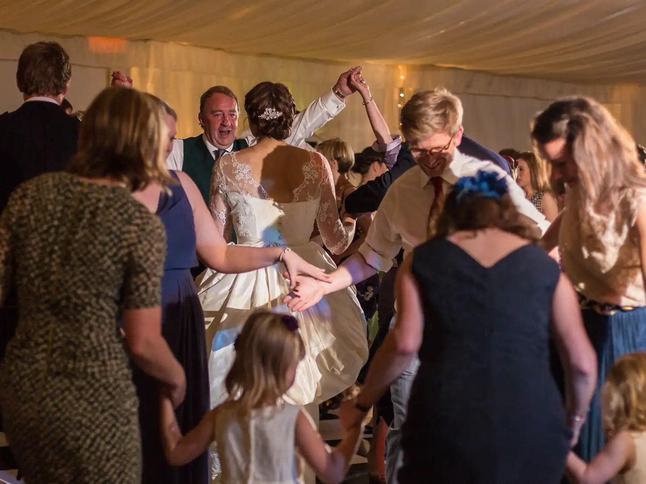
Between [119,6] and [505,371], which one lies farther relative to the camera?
[119,6]

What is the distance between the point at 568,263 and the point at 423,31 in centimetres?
506

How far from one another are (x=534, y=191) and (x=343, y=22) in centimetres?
254

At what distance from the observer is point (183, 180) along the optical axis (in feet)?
8.00

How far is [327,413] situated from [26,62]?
2.95m

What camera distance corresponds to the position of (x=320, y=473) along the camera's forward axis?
6.93ft

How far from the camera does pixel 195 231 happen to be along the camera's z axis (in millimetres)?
2484

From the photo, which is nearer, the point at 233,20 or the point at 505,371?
the point at 505,371

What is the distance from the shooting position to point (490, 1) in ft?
20.8

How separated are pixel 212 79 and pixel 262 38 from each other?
0.92 m

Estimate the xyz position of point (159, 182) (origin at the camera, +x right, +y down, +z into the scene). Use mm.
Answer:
(-381, -139, 2082)

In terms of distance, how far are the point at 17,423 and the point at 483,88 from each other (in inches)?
331

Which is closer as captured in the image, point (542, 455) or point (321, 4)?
point (542, 455)

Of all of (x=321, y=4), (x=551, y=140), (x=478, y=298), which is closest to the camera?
(x=478, y=298)

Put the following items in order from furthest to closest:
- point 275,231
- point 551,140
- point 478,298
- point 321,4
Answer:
1. point 321,4
2. point 275,231
3. point 551,140
4. point 478,298

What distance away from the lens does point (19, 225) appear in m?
1.85

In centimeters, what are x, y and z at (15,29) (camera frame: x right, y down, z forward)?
(-249, -172, 716)

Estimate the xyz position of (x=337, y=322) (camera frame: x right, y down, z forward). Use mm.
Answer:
(55, 310, 3437)

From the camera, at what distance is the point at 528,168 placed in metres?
4.95

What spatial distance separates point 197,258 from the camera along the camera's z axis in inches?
133

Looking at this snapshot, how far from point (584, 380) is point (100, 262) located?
109cm

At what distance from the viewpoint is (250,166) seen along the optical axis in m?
3.35

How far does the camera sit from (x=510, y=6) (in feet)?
21.3
